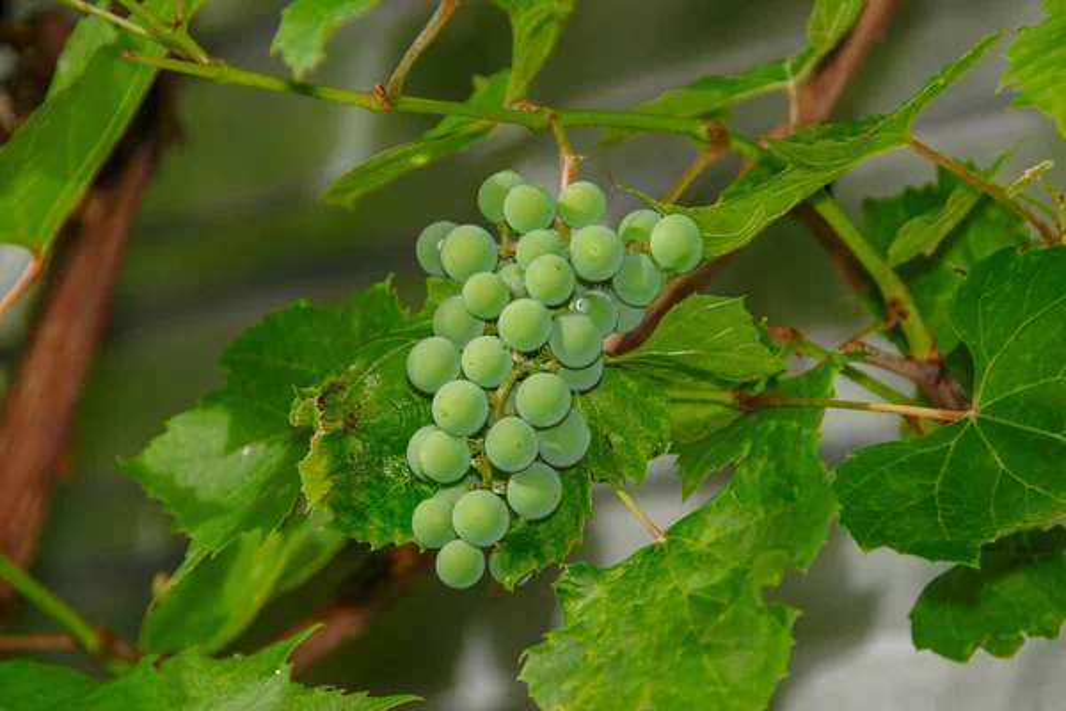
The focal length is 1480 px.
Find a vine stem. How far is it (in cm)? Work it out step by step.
Location: (437, 105)
Endpoints: (128, 57), (731, 143)
Size in pixels = √((731 - 128)² + (143 - 57)²) = 609 px
Actual size ≈ 15.6 cm
Depth = focal length · actual size / size in pixels = 1480 · 15.6 / 609 = 37.9 cm
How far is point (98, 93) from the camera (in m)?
0.423
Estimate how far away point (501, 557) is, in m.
0.367
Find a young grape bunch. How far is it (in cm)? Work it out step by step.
Location: (523, 356)
Endpoints: (441, 580), (587, 182)
Size in pixels = √((587 - 441)² + (580 - 182)²) = 424 px
Actual size ≈ 10.0 cm
Depth = focal length · actual size / size in pixels = 1480 · 10.0 / 424 = 34.9 cm
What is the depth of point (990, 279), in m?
0.385
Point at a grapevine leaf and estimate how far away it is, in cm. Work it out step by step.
Location: (811, 166)
Endpoints: (704, 230), (999, 34)
Size in pixels = √((999 - 704)² + (230 - 34)²) = 354 px
Actual size ≈ 8.7 cm
Depth = focal length · actual size / size in pixels = 1480 · 8.7 / 354 = 36.4 cm
